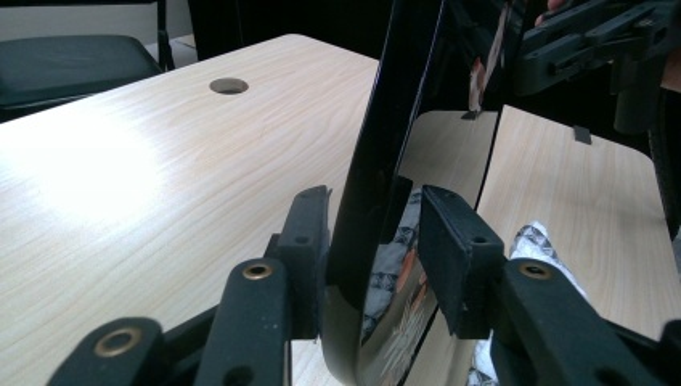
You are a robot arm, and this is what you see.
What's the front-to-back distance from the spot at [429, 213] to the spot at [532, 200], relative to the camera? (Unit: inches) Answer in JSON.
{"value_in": 10.4}
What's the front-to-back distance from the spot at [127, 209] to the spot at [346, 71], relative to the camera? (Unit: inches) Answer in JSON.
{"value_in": 10.6}
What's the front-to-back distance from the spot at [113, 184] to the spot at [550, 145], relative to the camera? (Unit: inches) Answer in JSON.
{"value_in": 6.0}
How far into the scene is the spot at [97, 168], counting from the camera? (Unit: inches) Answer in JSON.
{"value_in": 12.2}
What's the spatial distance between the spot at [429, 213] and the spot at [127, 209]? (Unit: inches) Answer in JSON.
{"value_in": 10.6}
